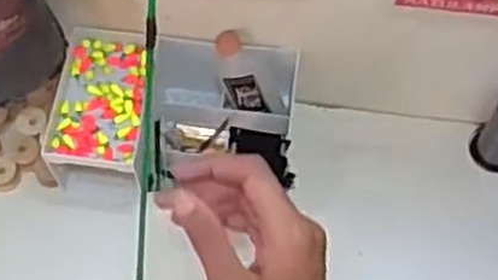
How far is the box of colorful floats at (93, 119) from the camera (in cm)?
82.3
